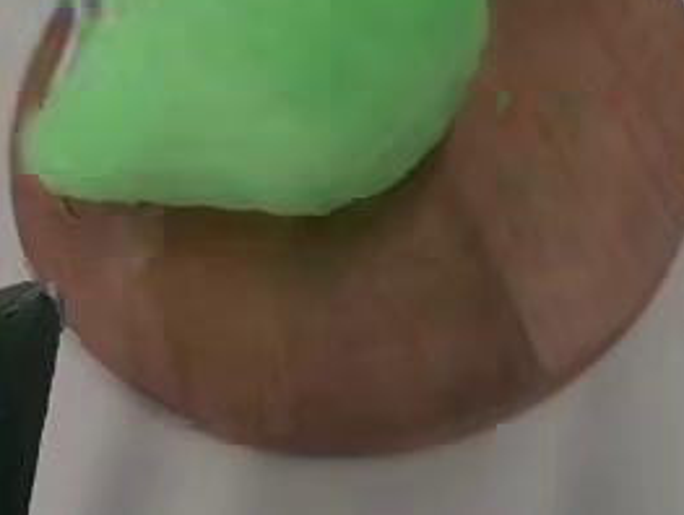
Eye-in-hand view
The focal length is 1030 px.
How far is point <276, 409> from me, looking through this camera? (Unit: mm) Reply in plain English. Answer: Roughly 185mm.
What's the length of the vector from point <58, 227> to point <107, 277>? (Unit: mm) Reply in plain English. Answer: About 16mm.
How much greater is the camera distance to point <318, 266> than to point <334, 89>? (Unit: mm) Reply in plain English. Answer: It's 39mm farther away.
Judging from the image, how far is point <87, 292> from point <19, 243>? (Unit: mm) Reply in plain English. Answer: Looks like 21mm.
What distance is there between point <334, 89> and point <318, 266>? (Unit: mm) Reply in plain English. Answer: Roughly 47mm in a straight line.
Guess how far point <87, 292> is from the lens. (Unit: mm) Reply in plain English. Answer: Somewhere near 198mm.
Estimate depth: point <107, 277>. (Unit: mm) Reply in plain English. Answer: Roughly 198mm.
Please tell me the depth of point <19, 243> as seen from the camera. (Unit: mm) Reply in plain English. Answer: Estimated at 207mm.
